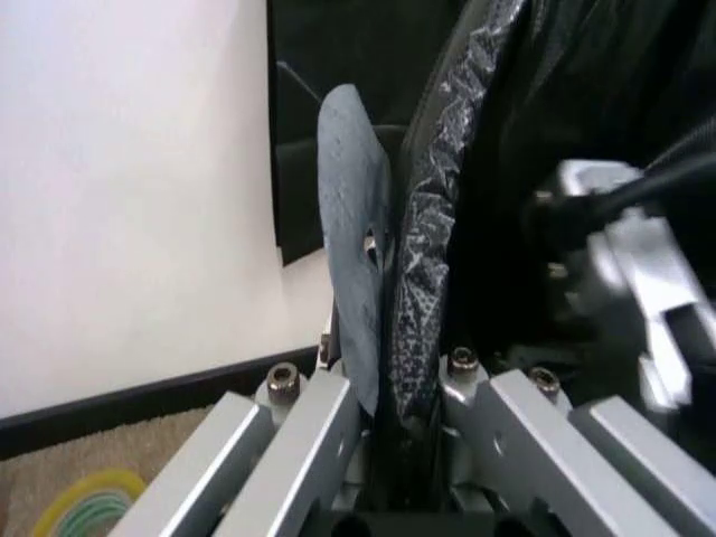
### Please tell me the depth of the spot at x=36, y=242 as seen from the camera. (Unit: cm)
36.3 centimeters.

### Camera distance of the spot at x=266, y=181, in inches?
17.0 inches.

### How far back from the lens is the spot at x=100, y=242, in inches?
15.2 inches.

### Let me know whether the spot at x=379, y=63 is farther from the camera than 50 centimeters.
No.

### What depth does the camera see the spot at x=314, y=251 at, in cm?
50.1 centimeters.

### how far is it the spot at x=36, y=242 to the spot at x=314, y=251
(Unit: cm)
30.1 centimeters.

